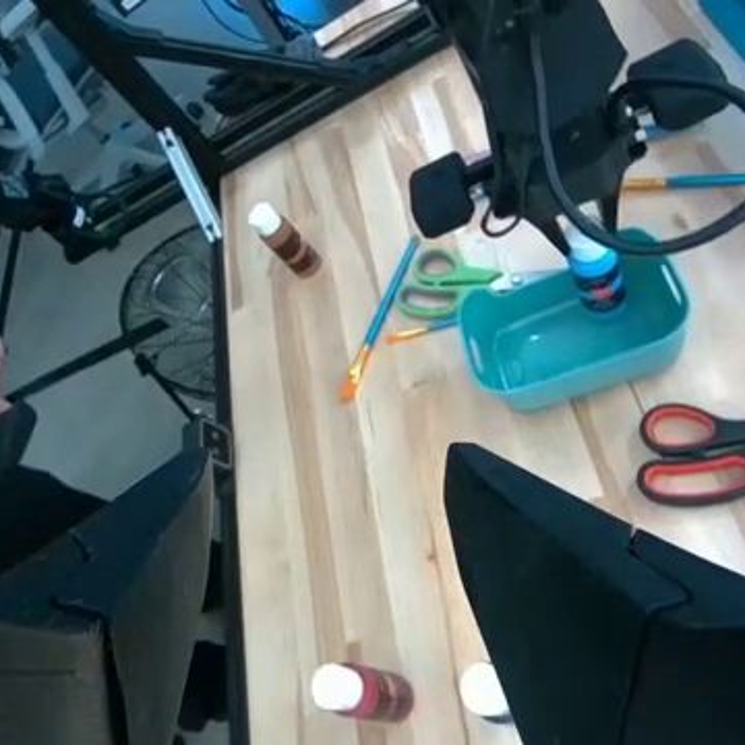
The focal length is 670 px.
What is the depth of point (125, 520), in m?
0.076
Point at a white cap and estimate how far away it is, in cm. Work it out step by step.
Pixel: (338, 683)
Edge pixels: (311, 688), (363, 688)
Apparent size = 363 - 311 = 52 px
True size ≈ 3.3 cm
Depth = focal length * true size / apparent size = 670 * 3.3 / 52 = 42.5 cm
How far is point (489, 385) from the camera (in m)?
0.517
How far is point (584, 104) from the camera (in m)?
0.327
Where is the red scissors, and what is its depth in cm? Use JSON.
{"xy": [706, 472], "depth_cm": 44.7}
